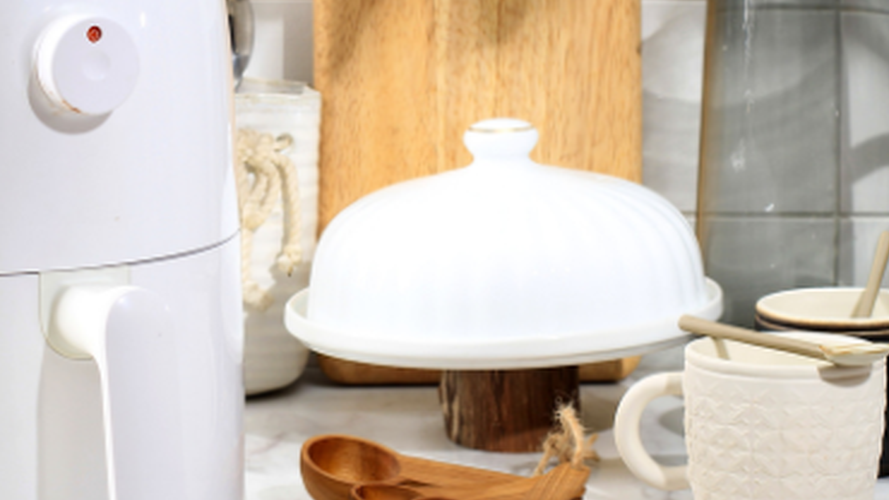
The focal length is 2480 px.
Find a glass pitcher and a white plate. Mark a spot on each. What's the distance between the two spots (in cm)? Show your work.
Glass pitcher: pixel (801, 126), depth ≈ 125.0 cm
White plate: pixel (491, 352), depth ≈ 108.1 cm
Difference in the image plane ≈ 20.5 cm
Depth difference = 125.0 - 108.1 = 16.9 cm
Total distance = √(difference in the image plane² + depth difference²) = √(20.5² + 16.9²) = 26.6 cm
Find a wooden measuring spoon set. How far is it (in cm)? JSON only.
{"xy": [436, 496], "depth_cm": 103.2}
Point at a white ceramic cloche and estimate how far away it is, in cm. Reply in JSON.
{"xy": [503, 268], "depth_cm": 108.7}
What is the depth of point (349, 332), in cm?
110.5
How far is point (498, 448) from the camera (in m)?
1.151
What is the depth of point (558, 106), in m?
1.282
